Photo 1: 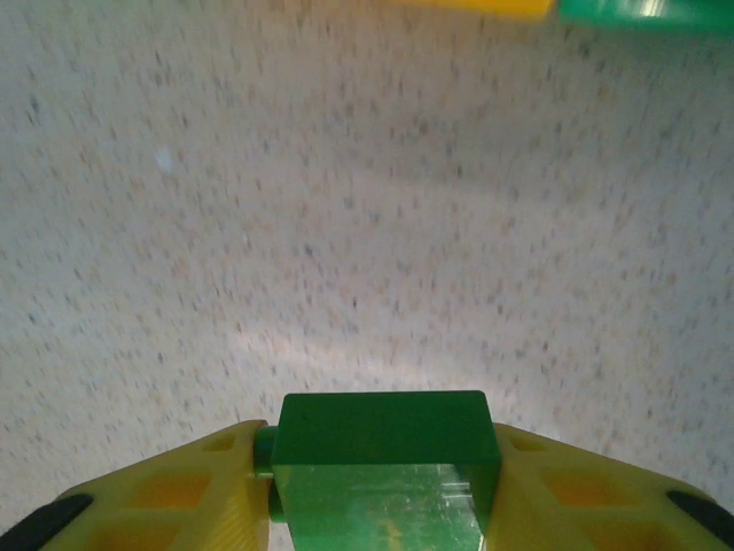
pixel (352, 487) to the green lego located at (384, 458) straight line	0.9 centimeters
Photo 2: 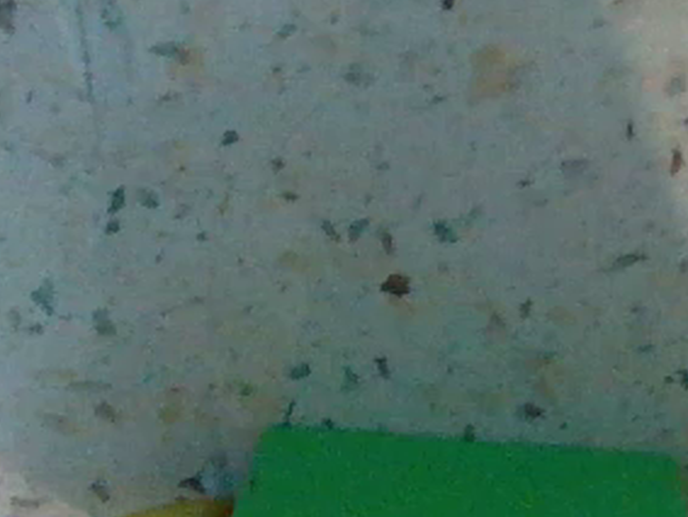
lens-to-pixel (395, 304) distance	8.4 centimeters
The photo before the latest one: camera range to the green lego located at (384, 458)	7.4 centimeters
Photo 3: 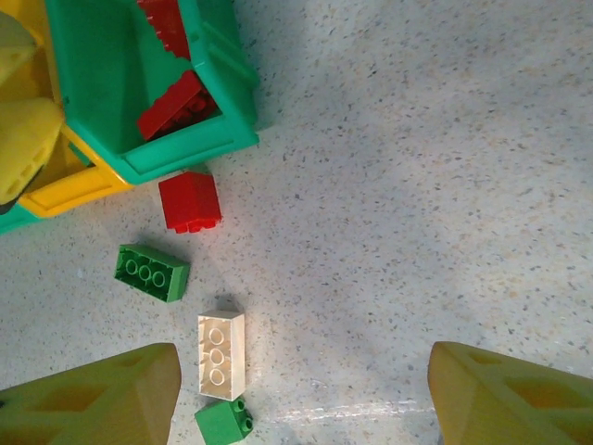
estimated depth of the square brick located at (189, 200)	27.6 centimeters
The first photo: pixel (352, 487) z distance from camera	7.7 centimeters
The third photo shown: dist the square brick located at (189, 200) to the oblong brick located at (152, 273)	7.8 centimeters
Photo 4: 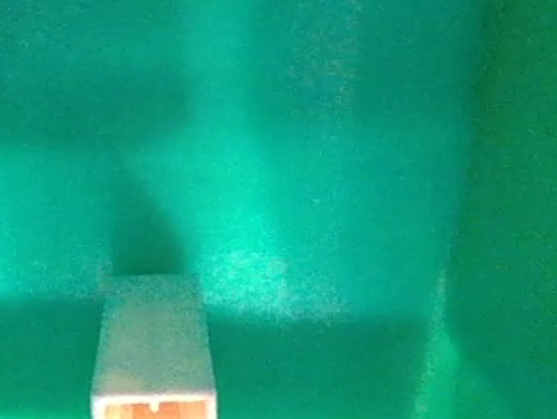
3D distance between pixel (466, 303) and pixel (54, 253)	7.1 centimeters
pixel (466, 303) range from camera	13.3 centimeters
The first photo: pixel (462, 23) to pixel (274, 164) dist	8.7 centimeters
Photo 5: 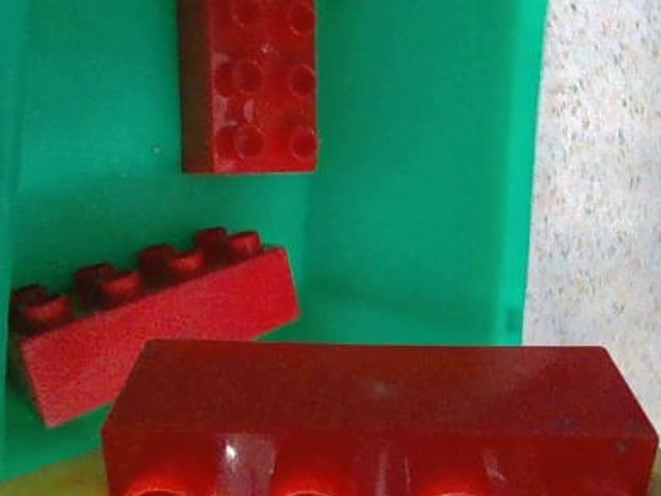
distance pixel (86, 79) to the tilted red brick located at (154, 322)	6.3 centimeters
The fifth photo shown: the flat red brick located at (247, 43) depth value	16.8 centimeters
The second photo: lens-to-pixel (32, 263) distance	8.7 centimeters
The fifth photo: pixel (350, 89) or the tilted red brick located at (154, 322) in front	the tilted red brick located at (154, 322)
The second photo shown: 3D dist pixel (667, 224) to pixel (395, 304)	2.5 centimeters
